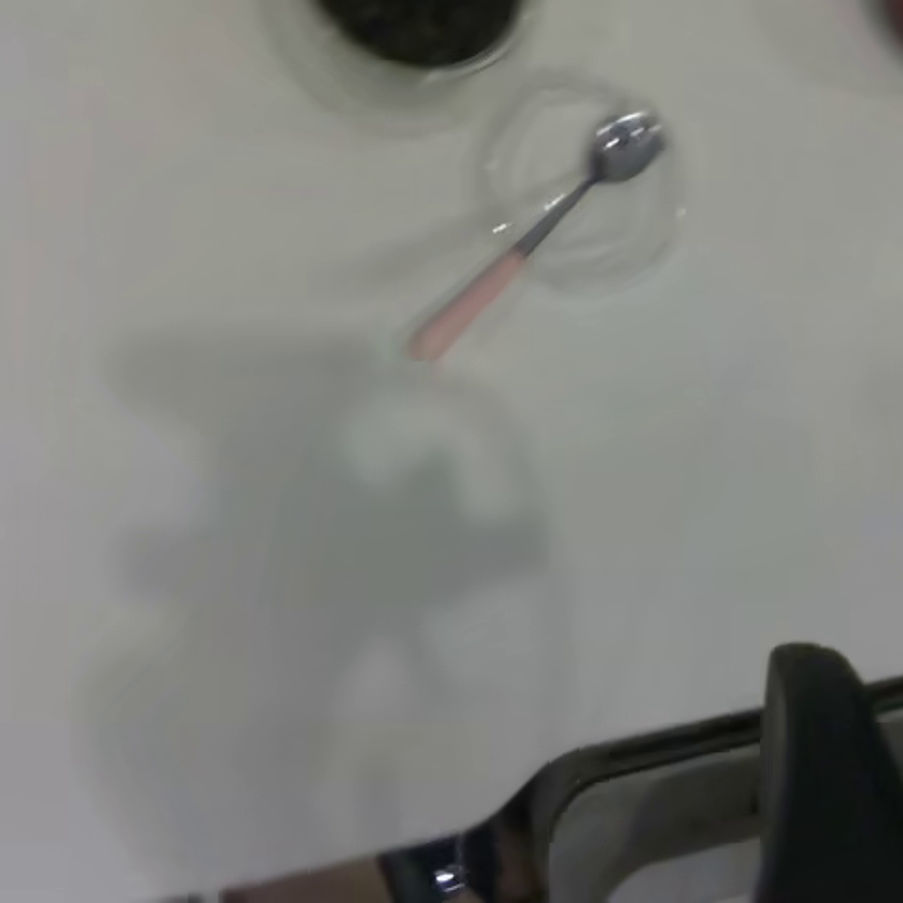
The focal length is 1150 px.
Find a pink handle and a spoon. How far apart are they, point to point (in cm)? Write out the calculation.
Pink handle: pixel (443, 330), depth: about 48.3 cm
Spoon: pixel (631, 140), depth: about 49.1 cm
Difference across the image: about 11.4 cm
Depth difference = 49.1 - 48.3 = 0.8 cm
Total distance = sqrt(difference across the image^2 + depth difference^2) = sqrt(11.4^2 + 0.8^2) = 11.4 cm
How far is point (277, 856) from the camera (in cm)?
48.9
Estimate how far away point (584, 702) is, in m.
0.51
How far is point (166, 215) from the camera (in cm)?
45.9
